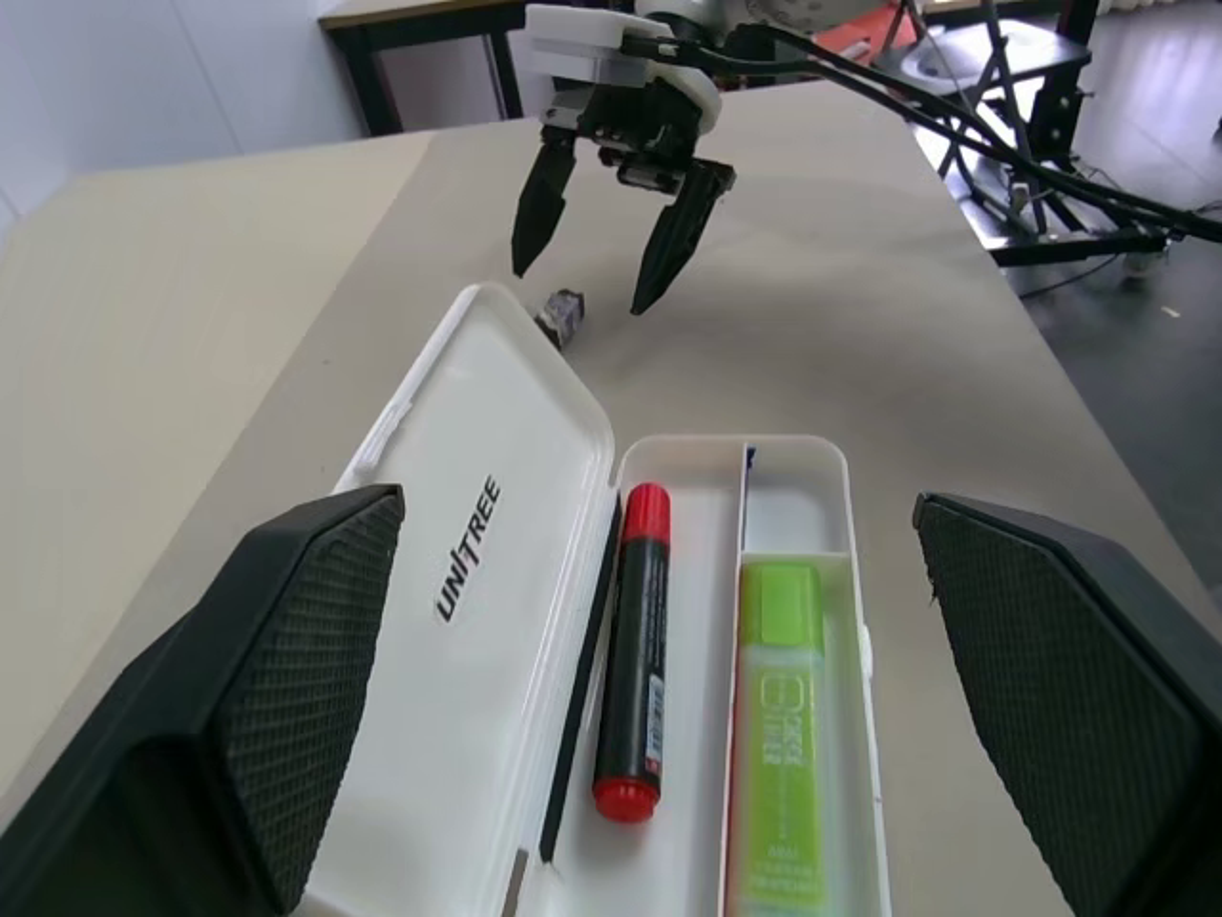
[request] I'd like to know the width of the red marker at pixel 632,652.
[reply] 1.7 cm
